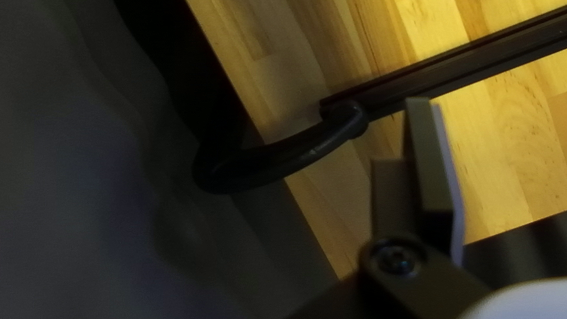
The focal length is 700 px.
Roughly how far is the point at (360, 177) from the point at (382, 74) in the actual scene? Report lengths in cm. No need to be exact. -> 8
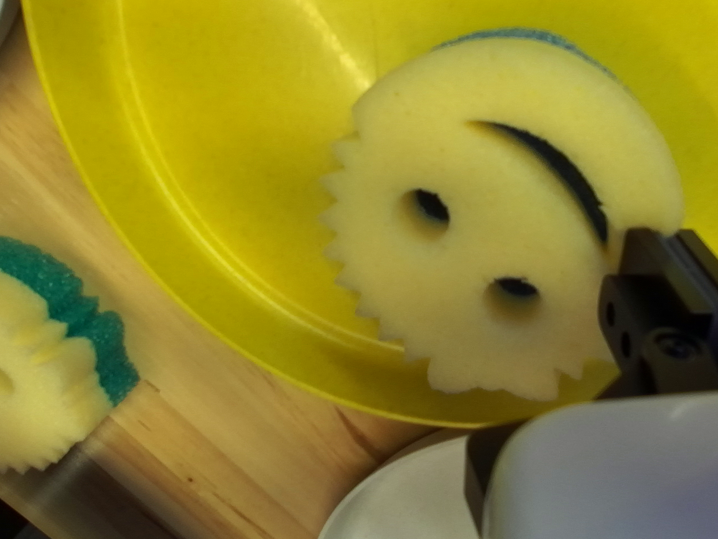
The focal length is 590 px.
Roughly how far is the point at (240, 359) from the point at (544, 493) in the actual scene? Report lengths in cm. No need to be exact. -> 21
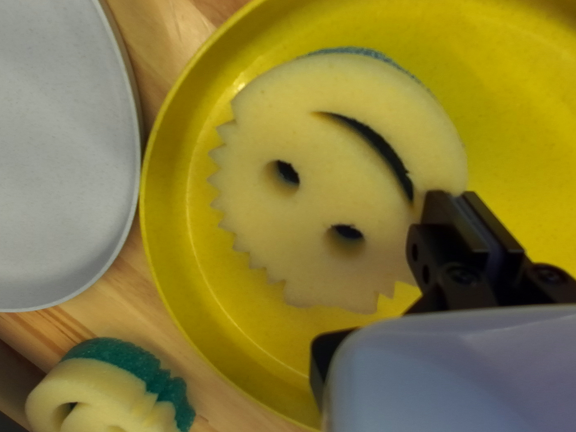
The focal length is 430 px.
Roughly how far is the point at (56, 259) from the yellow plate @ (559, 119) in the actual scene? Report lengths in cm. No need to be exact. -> 28
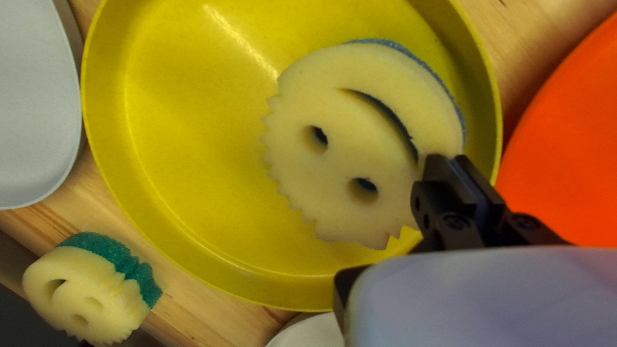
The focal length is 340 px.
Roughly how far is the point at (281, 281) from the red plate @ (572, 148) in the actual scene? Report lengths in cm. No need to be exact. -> 21
